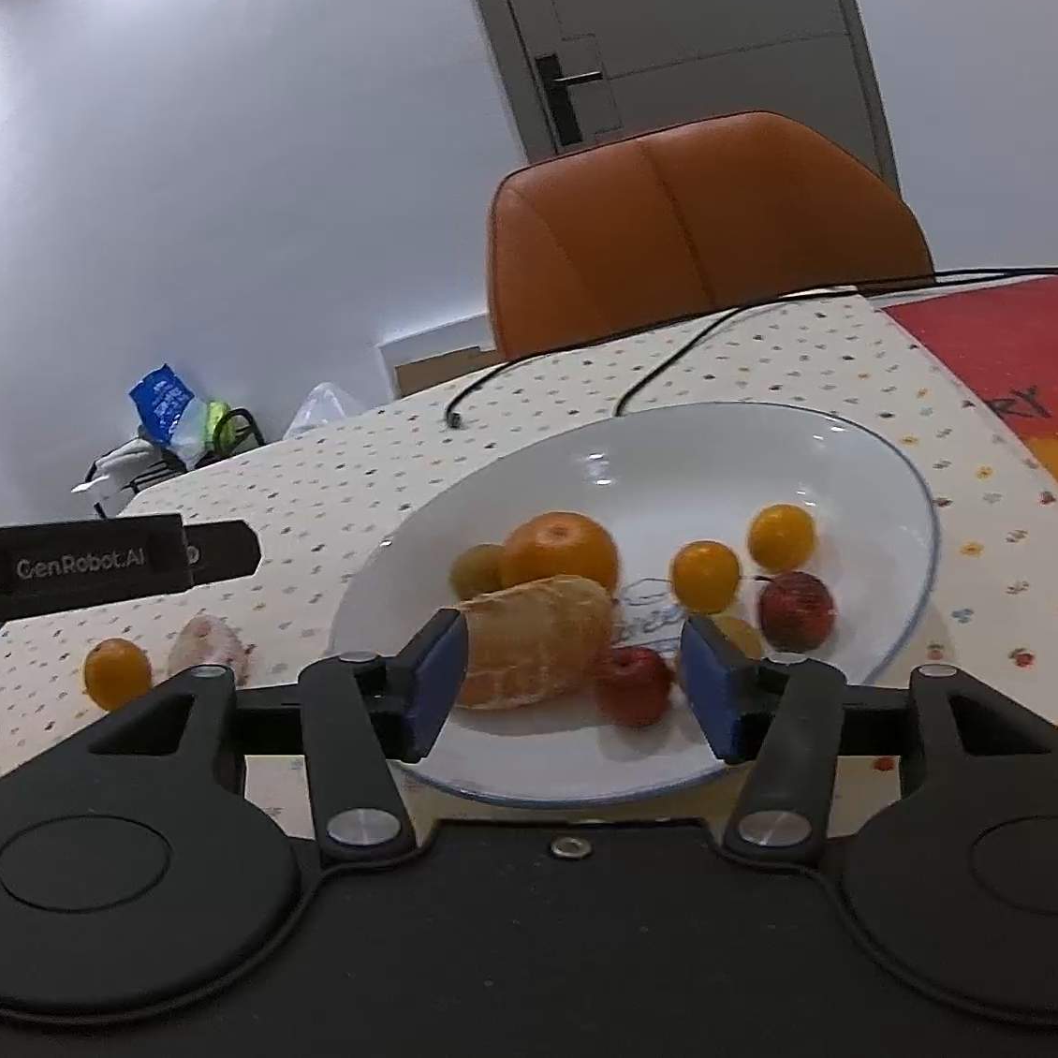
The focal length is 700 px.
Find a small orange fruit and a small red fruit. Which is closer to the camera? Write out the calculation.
Small orange fruit: pixel (552, 544), depth: about 23.9 cm
Small red fruit: pixel (631, 680), depth: about 19.4 cm
Depths: 19.4 < 23.9
Closer to the camera: small red fruit
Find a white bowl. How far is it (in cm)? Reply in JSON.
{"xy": [668, 477], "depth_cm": 29.8}
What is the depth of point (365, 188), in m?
1.63
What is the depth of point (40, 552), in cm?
11.6
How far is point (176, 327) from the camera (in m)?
1.81
